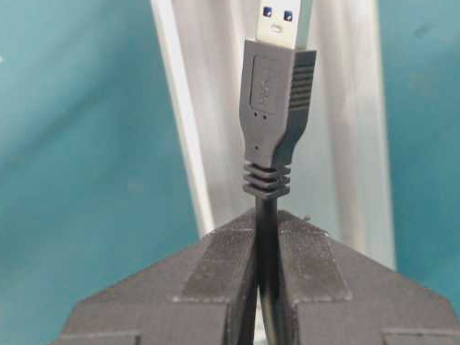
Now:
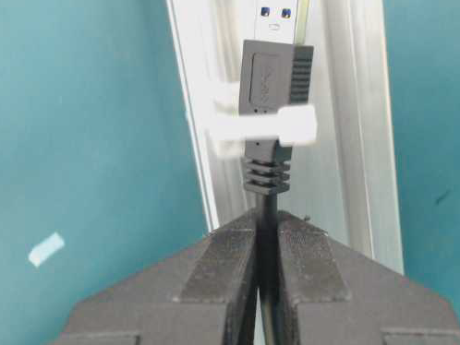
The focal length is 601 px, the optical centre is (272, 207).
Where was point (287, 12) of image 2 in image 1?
moved
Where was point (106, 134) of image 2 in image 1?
out of view
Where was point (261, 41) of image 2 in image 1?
moved
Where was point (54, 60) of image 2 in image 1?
out of view
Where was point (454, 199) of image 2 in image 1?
[438, 33]
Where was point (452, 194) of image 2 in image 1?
[435, 26]
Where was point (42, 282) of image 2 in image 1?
out of view
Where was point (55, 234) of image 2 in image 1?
out of view
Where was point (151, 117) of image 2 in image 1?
out of view
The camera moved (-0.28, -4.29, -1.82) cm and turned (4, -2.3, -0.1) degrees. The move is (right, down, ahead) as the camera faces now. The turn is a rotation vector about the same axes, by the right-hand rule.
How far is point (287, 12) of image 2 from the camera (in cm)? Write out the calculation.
In image 1: it moved, so can't triangulate
Depth by eye ~ 13.2 cm
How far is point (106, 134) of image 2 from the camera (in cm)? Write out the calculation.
In image 1: out of view, so can't triangulate
Depth by eye ~ 19.1 cm
